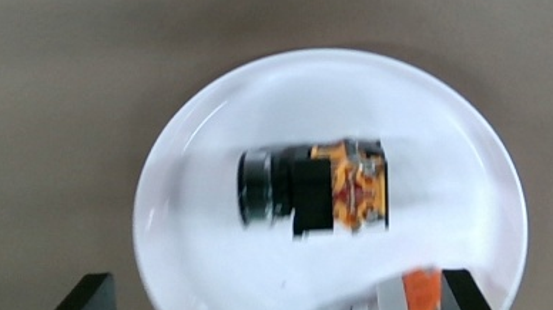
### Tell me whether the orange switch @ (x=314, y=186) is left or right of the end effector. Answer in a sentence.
To bring the tool in line with the orange switch @ (x=314, y=186), nudge it right.

